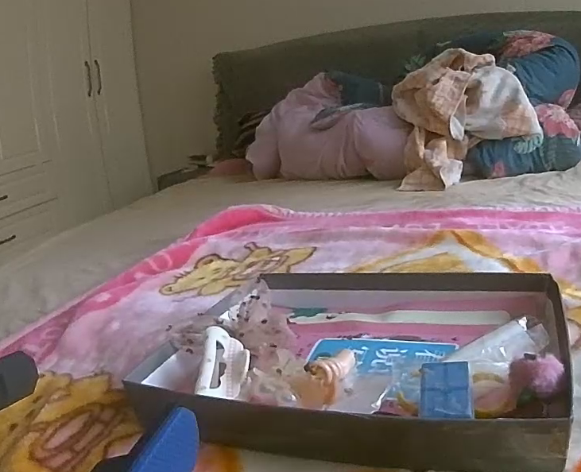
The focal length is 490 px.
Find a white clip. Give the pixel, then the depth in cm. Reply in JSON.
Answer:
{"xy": [221, 365], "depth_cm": 34.8}

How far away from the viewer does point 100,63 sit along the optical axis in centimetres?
277.8

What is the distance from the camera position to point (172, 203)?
1579 millimetres

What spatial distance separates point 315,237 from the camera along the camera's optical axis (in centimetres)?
75.8

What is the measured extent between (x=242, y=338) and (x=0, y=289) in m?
0.810

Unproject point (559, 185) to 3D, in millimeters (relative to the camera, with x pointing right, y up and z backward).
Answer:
(626, 130, -1020)

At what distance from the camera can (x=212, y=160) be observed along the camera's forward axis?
8.814 feet

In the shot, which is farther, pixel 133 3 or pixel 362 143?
pixel 133 3

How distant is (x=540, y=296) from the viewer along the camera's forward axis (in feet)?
1.320

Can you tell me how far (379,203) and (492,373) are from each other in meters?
0.821

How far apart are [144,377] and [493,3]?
229.4cm

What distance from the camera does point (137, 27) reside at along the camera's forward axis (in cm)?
295.9

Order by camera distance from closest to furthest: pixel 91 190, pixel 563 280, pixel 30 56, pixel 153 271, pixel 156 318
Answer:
1. pixel 563 280
2. pixel 156 318
3. pixel 153 271
4. pixel 30 56
5. pixel 91 190

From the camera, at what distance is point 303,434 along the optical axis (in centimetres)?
27.1

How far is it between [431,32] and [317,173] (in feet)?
3.475

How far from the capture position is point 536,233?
2.053 feet

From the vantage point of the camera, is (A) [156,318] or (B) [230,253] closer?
(A) [156,318]

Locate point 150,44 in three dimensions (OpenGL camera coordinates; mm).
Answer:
(-959, 1244, -2941)
